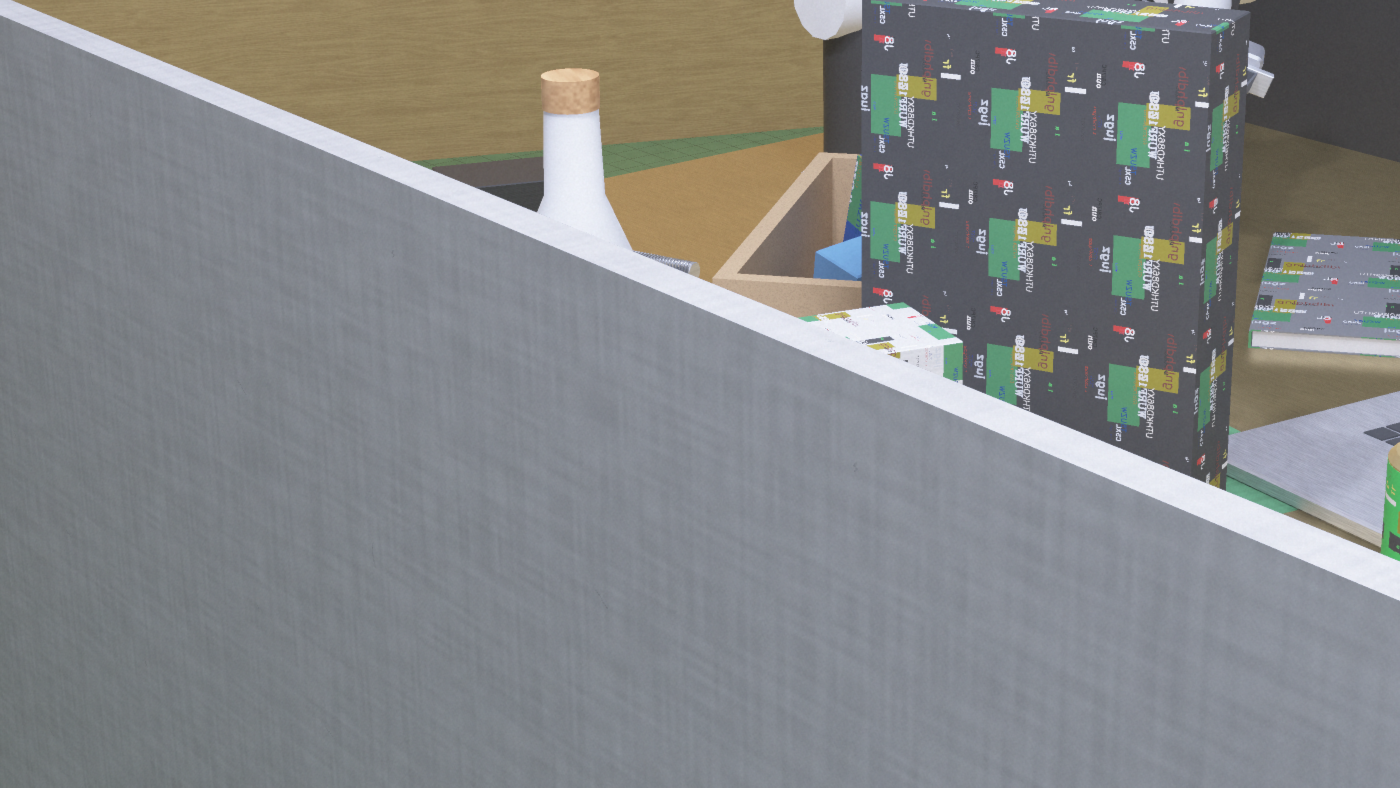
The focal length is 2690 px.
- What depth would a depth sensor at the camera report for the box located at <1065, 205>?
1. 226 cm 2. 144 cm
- 2
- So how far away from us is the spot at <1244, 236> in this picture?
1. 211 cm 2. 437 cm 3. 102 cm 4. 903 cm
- 1
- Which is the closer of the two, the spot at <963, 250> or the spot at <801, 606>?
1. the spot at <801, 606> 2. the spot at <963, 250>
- 1
